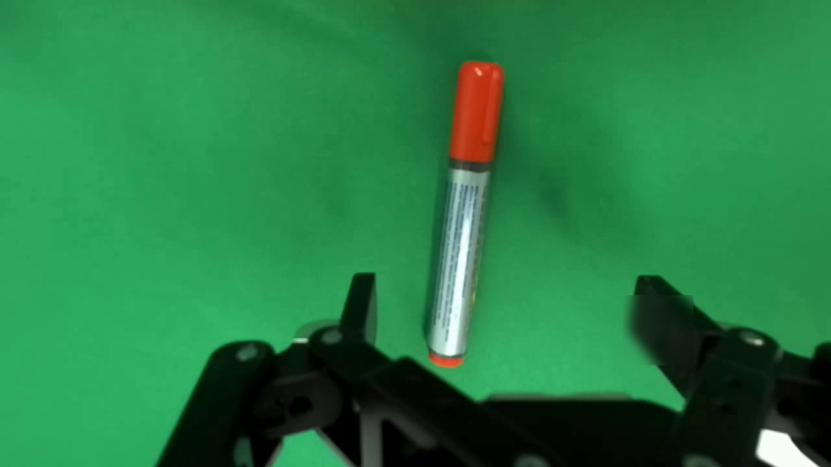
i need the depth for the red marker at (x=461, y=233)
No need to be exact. 20 cm
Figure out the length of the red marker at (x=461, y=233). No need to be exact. 13 cm
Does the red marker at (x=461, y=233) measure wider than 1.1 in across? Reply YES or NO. NO
